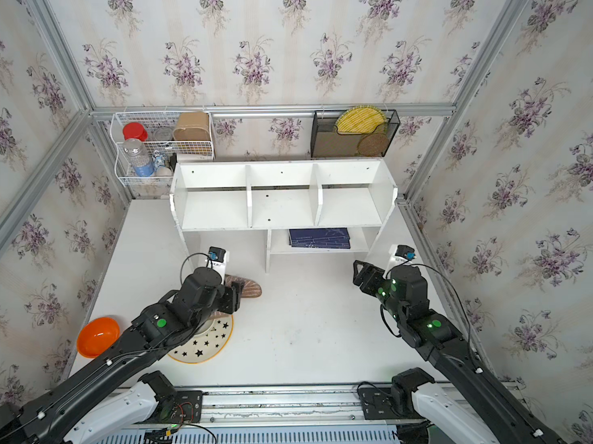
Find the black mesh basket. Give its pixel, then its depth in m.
(327, 142), 0.974 m
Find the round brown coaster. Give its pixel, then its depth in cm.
(373, 144), 98.9 cm
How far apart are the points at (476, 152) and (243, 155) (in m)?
0.781
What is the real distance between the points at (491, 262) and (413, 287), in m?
0.507
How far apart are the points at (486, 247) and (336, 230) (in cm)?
46.2
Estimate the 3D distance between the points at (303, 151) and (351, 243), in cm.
41.2
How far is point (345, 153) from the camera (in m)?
1.025
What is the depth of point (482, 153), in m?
0.923
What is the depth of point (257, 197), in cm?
88.4
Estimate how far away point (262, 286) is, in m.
0.965
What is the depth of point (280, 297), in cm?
93.9
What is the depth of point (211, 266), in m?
0.633
